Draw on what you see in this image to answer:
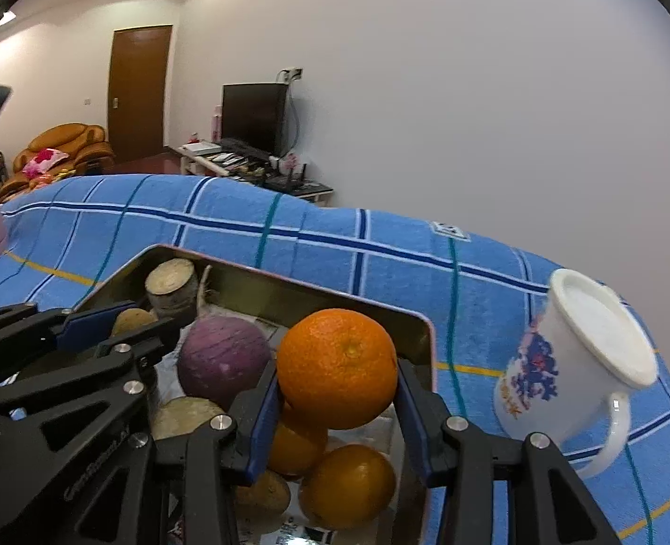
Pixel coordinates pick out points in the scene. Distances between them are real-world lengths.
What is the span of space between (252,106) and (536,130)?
5.217 ft

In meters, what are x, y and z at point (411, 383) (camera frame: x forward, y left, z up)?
(0.095, -0.027, -0.039)

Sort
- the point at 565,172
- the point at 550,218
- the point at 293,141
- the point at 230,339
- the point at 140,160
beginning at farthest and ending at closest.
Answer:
the point at 140,160 → the point at 293,141 → the point at 550,218 → the point at 565,172 → the point at 230,339

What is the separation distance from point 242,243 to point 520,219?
3.395ft

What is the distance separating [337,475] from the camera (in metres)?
0.095

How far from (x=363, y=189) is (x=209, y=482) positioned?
1430 mm

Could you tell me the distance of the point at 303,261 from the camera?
0.219 metres

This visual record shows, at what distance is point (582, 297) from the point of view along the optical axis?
0.443 ft

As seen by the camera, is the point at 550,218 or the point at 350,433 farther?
the point at 550,218

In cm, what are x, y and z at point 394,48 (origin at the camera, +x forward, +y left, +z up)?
(99.9, -26.4, 101.8)

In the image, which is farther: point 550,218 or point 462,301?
point 550,218

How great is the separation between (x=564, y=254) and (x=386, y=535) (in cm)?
109.4

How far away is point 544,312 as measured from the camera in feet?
0.447

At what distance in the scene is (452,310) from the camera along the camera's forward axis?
21.2 cm

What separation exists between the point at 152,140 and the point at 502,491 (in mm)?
4791

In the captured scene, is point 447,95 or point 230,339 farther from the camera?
point 447,95

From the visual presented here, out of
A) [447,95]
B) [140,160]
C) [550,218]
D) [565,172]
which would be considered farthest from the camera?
[140,160]

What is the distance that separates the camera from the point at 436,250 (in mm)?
227

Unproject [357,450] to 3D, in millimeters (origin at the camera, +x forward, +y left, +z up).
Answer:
(105, -9, -75)

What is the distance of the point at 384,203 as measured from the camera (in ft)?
4.382

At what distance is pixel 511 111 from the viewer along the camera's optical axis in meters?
0.785

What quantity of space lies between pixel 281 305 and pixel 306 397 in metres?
0.103

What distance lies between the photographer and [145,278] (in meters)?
0.182
